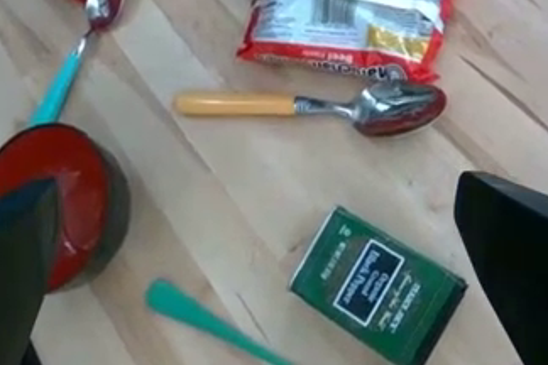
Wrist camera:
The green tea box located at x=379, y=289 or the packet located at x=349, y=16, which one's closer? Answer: green tea box
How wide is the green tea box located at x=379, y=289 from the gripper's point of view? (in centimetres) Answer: 6
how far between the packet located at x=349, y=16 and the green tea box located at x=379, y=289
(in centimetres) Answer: 17
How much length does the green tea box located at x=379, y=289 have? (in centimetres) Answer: 8
